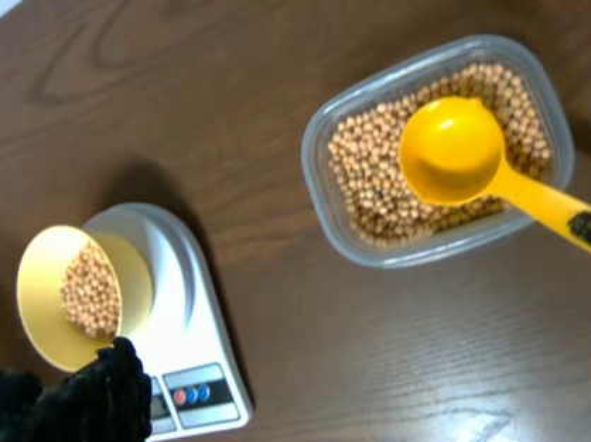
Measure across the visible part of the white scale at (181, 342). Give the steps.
True size ≈ 21.6 cm
Opposite edges: (133, 203), (201, 432)
Apparent size = √((201 − 133)² + (432 − 203)²) = 239 px
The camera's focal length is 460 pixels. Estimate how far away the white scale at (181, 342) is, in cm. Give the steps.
Depth = focal length × true size ÷ apparent size = 460 × 21.6 ÷ 239 = 41.6 cm
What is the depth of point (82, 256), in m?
0.41
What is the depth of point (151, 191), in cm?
44.0
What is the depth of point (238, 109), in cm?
40.5
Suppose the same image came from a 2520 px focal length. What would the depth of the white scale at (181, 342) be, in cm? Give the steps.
Depth = focal length × true size ÷ apparent size = 2520 × 21.6 ÷ 239 = 227.7 cm
